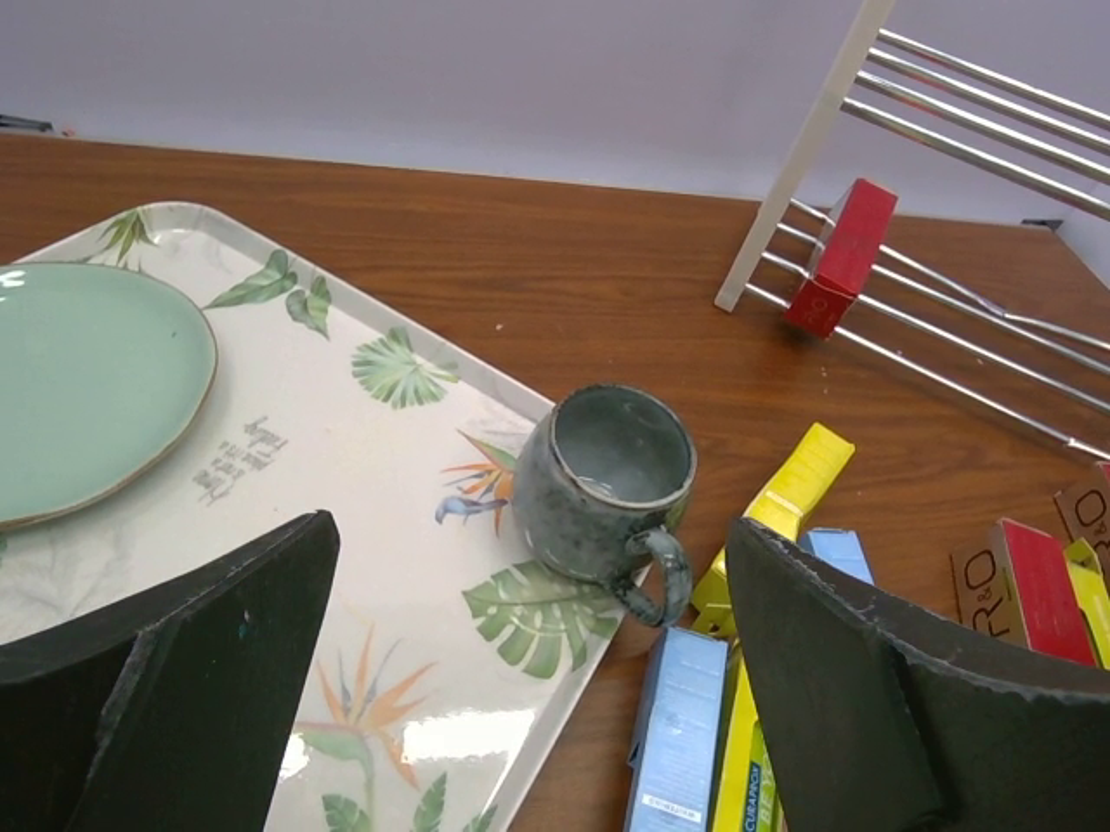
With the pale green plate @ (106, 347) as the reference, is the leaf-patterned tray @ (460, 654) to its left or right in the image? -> right
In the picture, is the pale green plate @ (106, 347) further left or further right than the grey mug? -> left
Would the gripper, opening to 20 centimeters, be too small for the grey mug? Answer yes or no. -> No.
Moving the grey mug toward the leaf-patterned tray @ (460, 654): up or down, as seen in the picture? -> down
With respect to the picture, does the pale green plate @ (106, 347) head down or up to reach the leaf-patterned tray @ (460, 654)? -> down
